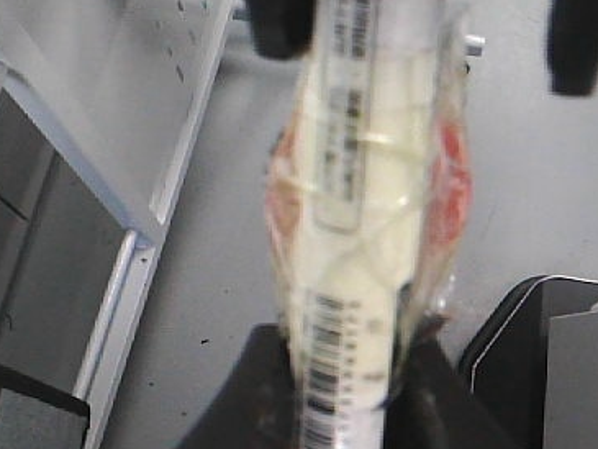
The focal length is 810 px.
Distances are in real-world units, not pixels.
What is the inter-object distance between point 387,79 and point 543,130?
3.708ft

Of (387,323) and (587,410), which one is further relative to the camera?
(587,410)

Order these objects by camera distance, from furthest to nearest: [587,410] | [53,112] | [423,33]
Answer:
[587,410]
[53,112]
[423,33]

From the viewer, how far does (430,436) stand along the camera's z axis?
0.086 metres

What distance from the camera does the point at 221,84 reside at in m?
1.218

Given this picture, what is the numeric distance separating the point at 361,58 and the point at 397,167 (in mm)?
13

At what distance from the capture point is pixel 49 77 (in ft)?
1.510

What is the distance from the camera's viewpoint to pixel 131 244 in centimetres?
67.2

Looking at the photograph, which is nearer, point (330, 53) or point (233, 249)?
point (330, 53)

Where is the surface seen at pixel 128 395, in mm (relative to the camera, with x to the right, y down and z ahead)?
(-215, 215, 1064)

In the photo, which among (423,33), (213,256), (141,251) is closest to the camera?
(423,33)

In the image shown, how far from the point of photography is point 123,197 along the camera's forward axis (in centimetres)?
60.6

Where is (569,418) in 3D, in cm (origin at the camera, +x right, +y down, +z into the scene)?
(26.5, 18.9, 80.0)

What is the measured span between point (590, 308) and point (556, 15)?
0.926 m

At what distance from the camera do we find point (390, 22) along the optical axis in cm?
8.5

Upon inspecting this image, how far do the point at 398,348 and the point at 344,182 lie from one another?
0.078 ft

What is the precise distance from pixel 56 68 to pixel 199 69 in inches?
11.40

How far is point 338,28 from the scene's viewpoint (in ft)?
0.284

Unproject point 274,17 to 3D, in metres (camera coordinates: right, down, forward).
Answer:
(-0.003, -0.023, 0.090)

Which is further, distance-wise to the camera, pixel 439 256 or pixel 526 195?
pixel 526 195

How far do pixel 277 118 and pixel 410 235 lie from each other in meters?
1.108

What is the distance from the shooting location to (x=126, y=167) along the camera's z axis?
611mm

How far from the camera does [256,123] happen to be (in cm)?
119.2
